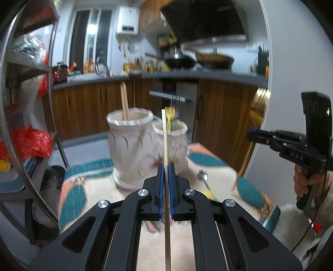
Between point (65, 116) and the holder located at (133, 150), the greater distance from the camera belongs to point (65, 116).
